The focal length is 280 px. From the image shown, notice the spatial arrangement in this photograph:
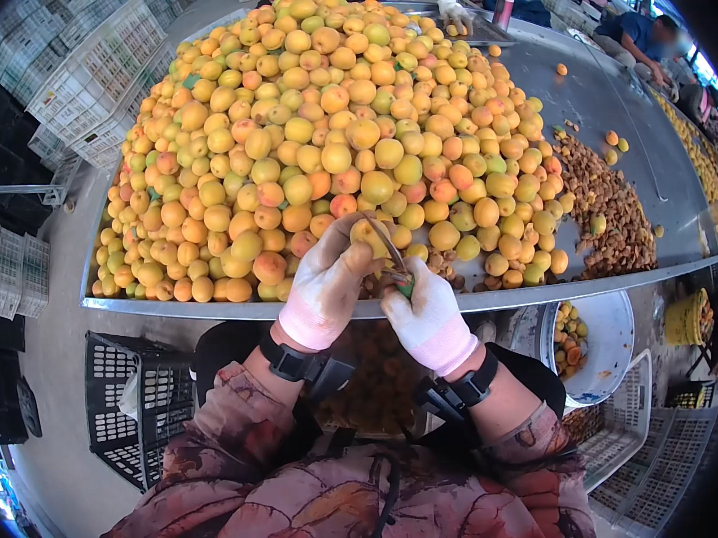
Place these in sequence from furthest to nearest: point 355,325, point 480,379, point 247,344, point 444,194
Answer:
point 355,325
point 444,194
point 247,344
point 480,379

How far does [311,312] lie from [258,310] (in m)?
0.16

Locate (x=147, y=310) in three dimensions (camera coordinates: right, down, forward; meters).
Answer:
(-0.371, 0.076, 0.379)

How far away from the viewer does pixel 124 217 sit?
0.42 metres

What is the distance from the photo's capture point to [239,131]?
1.115 feet

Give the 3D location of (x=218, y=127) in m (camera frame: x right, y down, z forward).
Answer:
(-0.211, -0.218, 0.342)

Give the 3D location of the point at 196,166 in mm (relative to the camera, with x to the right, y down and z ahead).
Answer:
(-257, -165, 364)

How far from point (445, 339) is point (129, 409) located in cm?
81.6

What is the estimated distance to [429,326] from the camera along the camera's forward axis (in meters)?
0.25

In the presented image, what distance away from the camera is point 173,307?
1.230 ft

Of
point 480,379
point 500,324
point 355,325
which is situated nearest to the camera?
point 480,379

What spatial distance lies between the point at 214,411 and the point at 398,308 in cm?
23.1

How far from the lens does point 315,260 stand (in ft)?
0.89

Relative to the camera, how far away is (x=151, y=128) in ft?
1.26

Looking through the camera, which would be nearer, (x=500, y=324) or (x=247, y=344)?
(x=247, y=344)

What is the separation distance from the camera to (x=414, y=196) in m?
0.41

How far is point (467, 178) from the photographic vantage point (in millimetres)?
370

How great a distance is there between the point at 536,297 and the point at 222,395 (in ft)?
1.43

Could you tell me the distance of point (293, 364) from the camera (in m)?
0.27

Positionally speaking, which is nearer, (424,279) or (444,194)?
(424,279)

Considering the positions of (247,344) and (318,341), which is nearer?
(318,341)

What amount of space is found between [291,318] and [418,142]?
0.30 metres

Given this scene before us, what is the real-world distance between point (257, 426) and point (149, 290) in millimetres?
342
